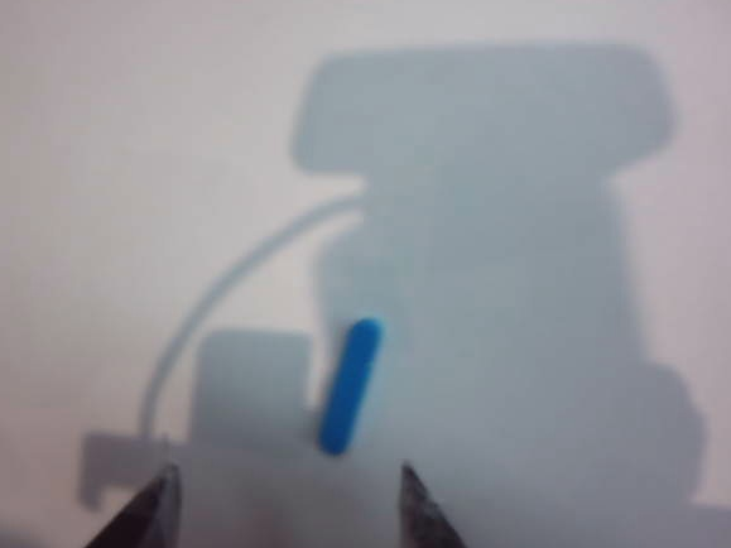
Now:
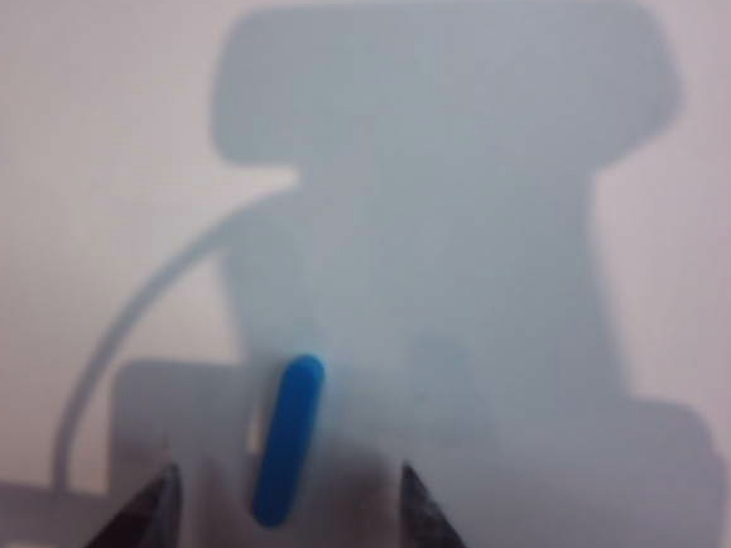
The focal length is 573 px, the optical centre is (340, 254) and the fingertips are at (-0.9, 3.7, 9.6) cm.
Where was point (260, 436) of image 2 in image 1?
[327, 384]
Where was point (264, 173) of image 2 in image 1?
[337, 181]
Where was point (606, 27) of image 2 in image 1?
[613, 67]
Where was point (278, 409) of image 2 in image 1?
[343, 359]
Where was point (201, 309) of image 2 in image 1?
[279, 286]
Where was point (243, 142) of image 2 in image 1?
[321, 157]
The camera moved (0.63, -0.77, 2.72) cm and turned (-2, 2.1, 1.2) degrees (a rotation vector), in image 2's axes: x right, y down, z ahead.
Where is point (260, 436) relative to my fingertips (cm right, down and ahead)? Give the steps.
In image 1: (327, 384)
Lens distortion: small
Corrected for the turn = (327, 384) rotated by (2, -2.1, -1.2) degrees = (309, 364)
Disparity in y = 364 - 436 = -72 px
Pixels from centre = 364 - 254 = 110 px
Depth = (focal length * move down - pixels from centre * move ahead) / disparity = (573 * (-0.77) - 110 * 2.72) / (-72) = (-441.21 - 299.2) / (-72) = -740.41 / (-72) = 10.3 cm
Right of the camera = (x - centre x) * depth / focal length = (260 - 340) * 10.3 / 573 = -1.4 cm
Down from the camera = (y - centre y) * depth / focal length = (436 - 254) * 10.3 / 573 = 3.3 cm
Offset = (right, down, depth) - fingertips = (-1.4, 3.3, 10.3) - (-0.9, 3.7, 9.6) = (-0.5, -0.4, 0.7) cm
If I closed now, would that point be between the fingertips? maybe
